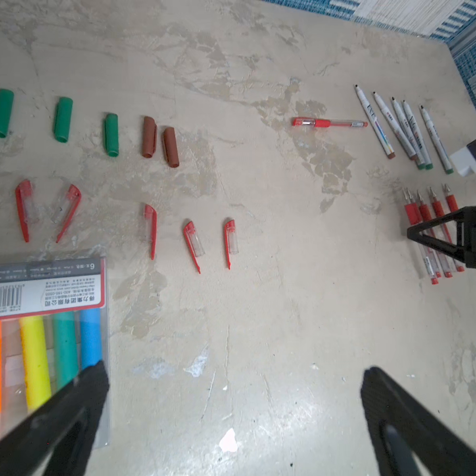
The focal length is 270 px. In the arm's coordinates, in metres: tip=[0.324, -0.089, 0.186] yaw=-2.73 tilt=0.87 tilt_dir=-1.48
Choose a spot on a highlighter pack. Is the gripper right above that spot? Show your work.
Highlighter pack: at (33, 333)
Where the gripper would land: (169, 352)
Error right in the picture: about -0.104 m
Error up in the picture: about 0.016 m
Picture right, in the arm's axes = (cos(yaw), sin(yaw)) = (cos(-2.73), sin(-2.73)) = (-0.916, -0.400)
Picture up, in the arm's axes = (-sin(yaw), cos(yaw)) = (0.400, -0.916)
Move = error right * picture right + error up * picture up = -0.104 * (-0.916, -0.400) + 0.016 * (0.400, -0.916) = (0.102, 0.027) m
Target = tip + move = (0.324, -0.089) + (0.102, 0.027) = (0.426, -0.062) m
Length of the move = sqrt(0.102^2 + 0.027^2) = 0.106 m
Lined up (within 0.02 m)? 0.106 >= 0.02, so no
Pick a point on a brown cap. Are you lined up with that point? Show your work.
Brown cap: at (170, 142)
Where the gripper would land: (169, 352)
Error right in the picture: about -0.018 m
Error up in the picture: about 0.199 m
Picture right, in the arm's axes = (cos(yaw), sin(yaw)) = (cos(-2.73), sin(-2.73)) = (-0.916, -0.400)
Picture up, in the arm's axes = (-sin(yaw), cos(yaw)) = (0.400, -0.916)
Move = error right * picture right + error up * picture up = -0.018 * (-0.916, -0.400) + 0.199 * (0.400, -0.916) = (0.096, -0.175) m
Target = tip + move = (0.324, -0.089) + (0.096, -0.175) = (0.420, -0.264) m
Length of the move = sqrt(0.096^2 + (-0.175)^2) = 0.200 m
Lined up (within 0.02 m)? 0.200 >= 0.02, so no
